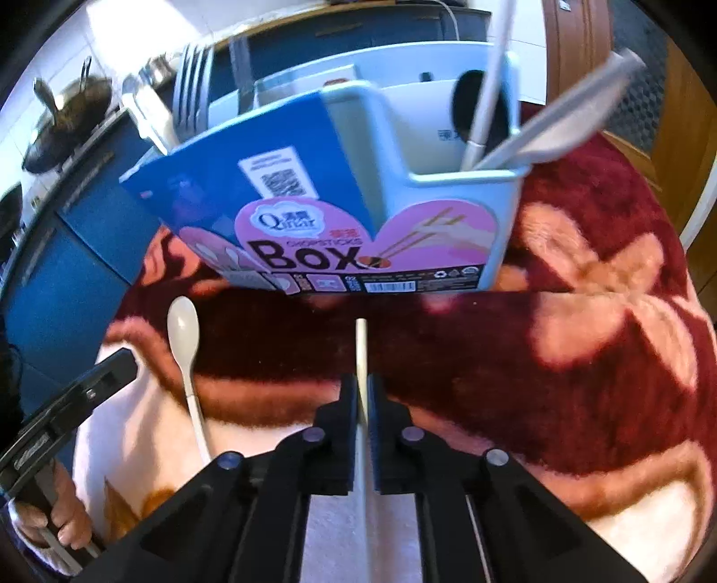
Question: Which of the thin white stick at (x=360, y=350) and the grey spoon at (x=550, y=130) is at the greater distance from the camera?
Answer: The thin white stick.

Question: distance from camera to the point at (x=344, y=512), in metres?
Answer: 0.097 m.

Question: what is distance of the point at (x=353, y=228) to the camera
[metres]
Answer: 0.099 m.

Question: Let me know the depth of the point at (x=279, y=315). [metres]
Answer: 0.158 m.

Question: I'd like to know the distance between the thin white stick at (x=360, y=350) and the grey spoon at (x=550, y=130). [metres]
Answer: 0.120 m.

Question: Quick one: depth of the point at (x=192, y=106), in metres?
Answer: 0.105 m.

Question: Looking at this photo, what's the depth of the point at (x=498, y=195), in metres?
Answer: 0.081 m.

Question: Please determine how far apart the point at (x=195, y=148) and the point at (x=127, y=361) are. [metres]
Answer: 0.137 m.

